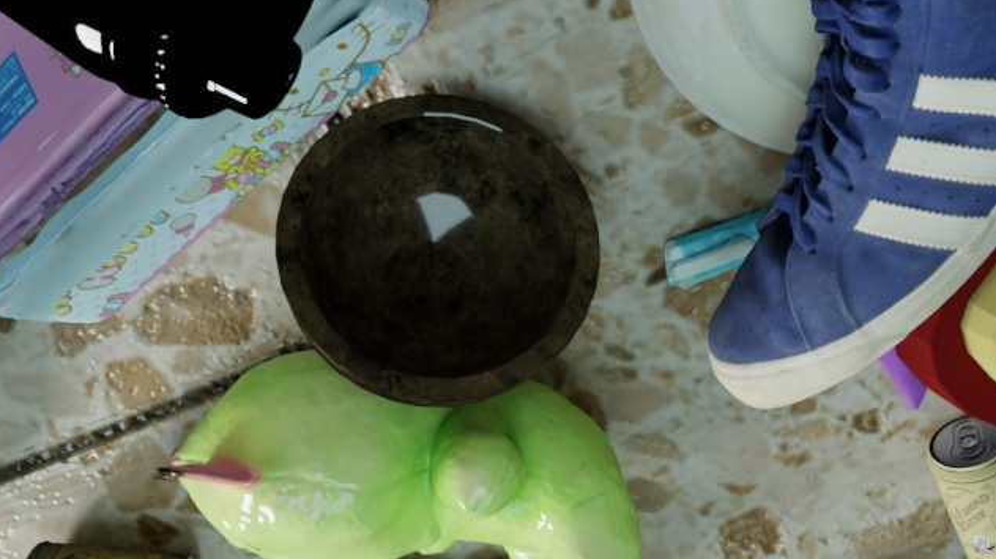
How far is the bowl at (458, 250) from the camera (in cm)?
56.2
